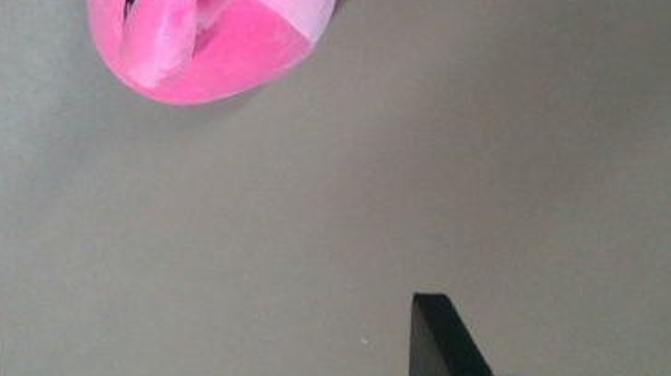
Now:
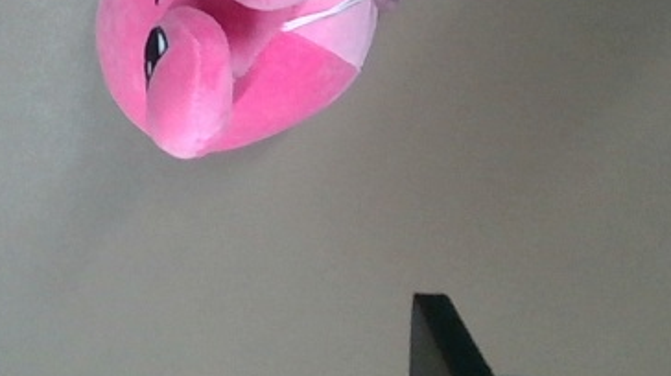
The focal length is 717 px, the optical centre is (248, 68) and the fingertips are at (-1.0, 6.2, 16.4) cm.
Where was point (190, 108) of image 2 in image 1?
[156, 40]
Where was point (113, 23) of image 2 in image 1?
out of view
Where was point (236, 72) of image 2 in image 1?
[201, 24]
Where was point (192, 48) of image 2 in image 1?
out of view
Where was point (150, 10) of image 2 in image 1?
out of view
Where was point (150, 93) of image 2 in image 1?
[125, 31]
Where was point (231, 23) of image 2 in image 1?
out of view
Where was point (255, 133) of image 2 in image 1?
[214, 86]
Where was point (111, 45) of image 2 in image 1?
out of view
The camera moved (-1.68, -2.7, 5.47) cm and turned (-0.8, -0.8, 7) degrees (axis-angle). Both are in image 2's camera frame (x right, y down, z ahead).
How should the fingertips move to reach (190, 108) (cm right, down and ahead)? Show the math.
In image 1: (156, 40)
Lens distortion: small
With the camera's turn undone = (156, 40) rotated by (0.8, 0.8, -7) degrees = (163, 41)
Shift in y = 41 − 108 = -67 px
Pixels from centre = 41 − 68 = -27 px
Depth = (focal length × move down − pixels from centre × move ahead) / shift = (717 × (-2.7) − (-27) × 5.47) / (-67) = (-1935.9 − (-147.69)) / (-67) = -1788.21 / (-67) = 26.7 cm
Right of the camera = (x − centre x) × depth / focal length = (190 − 248) × 26.7 / 717 = -2.2 cm
Down from the camera = (y − centre y) × depth / focal length = (108 − 68) × 26.7 / 717 = 1.5 cm
Offset = (right, down, depth) − fingertips = (-2.2, 1.5, 26.7) − (-1.0, 6.2, 16.4) = (-1.2, -4.7, 10.3) cm
Between the fingers? no
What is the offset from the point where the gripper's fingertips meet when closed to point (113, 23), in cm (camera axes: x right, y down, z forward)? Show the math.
In image 1: out of view, so can't triangulate
Depth by eye ≈ 37.1 cm
Right of the camera = (x − centre x) × depth / focal length = (113 − 248) × 37.1 / 717 = -7.0 cm
Down from the camera = (y − centre y) × depth / focal length = (23 − 68) × 37.1 / 717 = -2.3 cm
Offset = (right, down, depth) − fingertips = (-7.0, -2.3, 37.1) − (-1.0, 6.2, 16.4) = (-6.0, -8.5, 20.7) cm
Between the fingers? no
